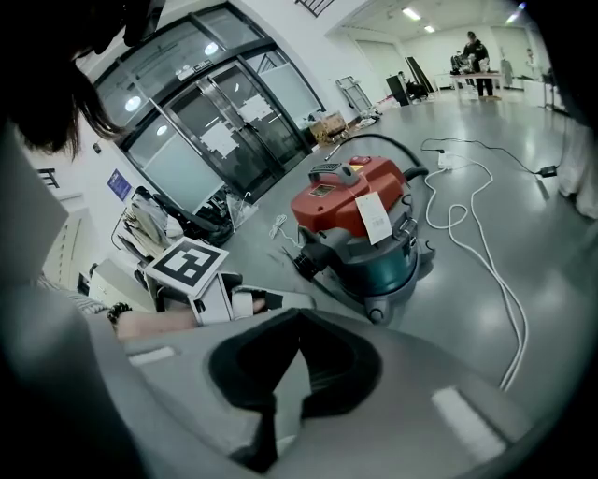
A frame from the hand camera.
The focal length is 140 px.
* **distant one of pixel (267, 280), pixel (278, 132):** Pixel (278, 132)
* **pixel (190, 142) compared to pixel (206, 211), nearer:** Pixel (190, 142)
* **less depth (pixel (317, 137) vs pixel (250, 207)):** Pixel (250, 207)
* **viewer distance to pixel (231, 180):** 7 feet
